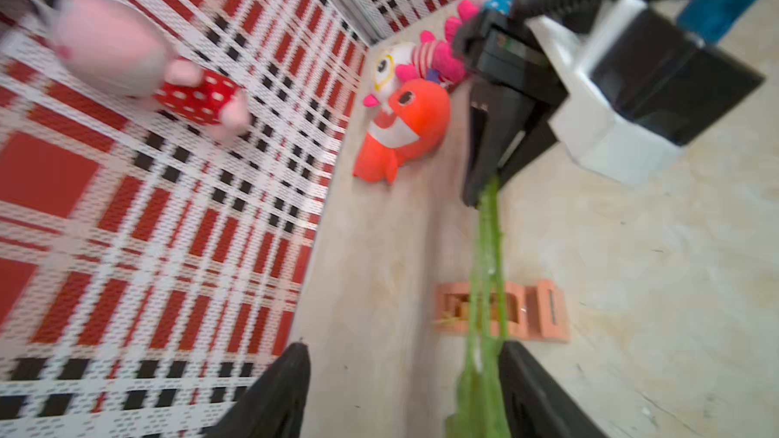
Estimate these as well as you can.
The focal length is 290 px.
**Question:** What is the depth gap between the gripper fingertips and the orange fish @ x=406, y=131, along the approach direction only in inches?
**Answer:** 13 inches in the pointing direction.

